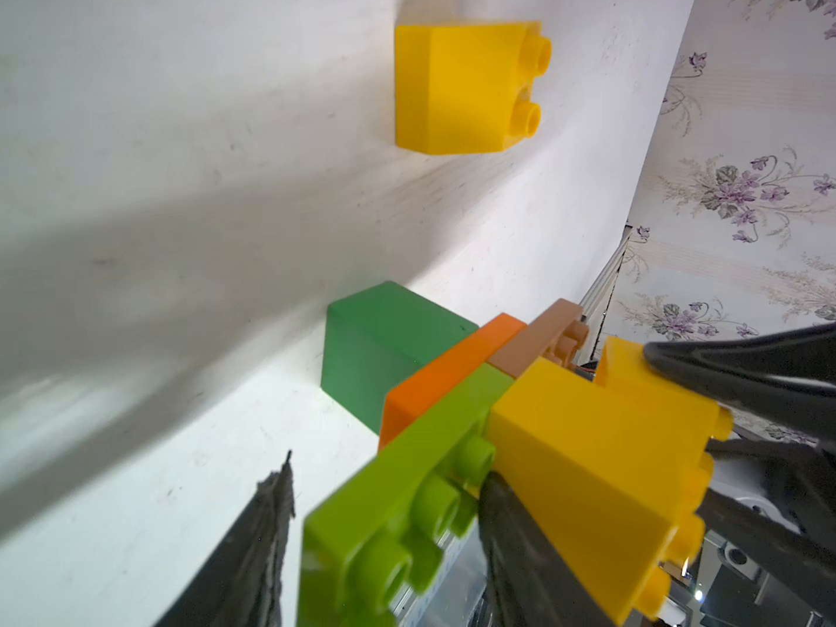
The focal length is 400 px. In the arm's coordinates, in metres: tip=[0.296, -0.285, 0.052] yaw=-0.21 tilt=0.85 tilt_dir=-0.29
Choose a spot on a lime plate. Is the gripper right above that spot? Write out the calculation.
Lime plate: pixel (397, 508)
Going straight down, the gripper lands at: (276, 394)
Gap right in the image ≈ -0.010 m (measured in the arm's xy plane; from this camera angle, the point appears right of the landing spot)
Gap up in the image ≈ 0.020 m (measured in the arm's xy plane; from this camera angle, the point appears below the landing spot)
Image right, in the arm's axes = (cos(yaw), sin(yaw)) = (cos(-0.21), sin(-0.21)) = (0.978, -0.208)
Image up, in the arm's axes = (-sin(yaw), cos(yaw)) = (0.208, 0.978)
Move = gap right · image right + gap up · image up = -0.010 · (0.978, -0.208) + 0.020 · (0.208, 0.978) = (-0.006, 0.022) m
Target = tip + move = (0.296, -0.285) + (-0.006, 0.022) = (0.290, -0.263) m
Length of the move = √((-0.006)² + 0.022²) = 0.023 m
Lined up (within 0.02 m)? 0.023 ≥ 0.02, so no
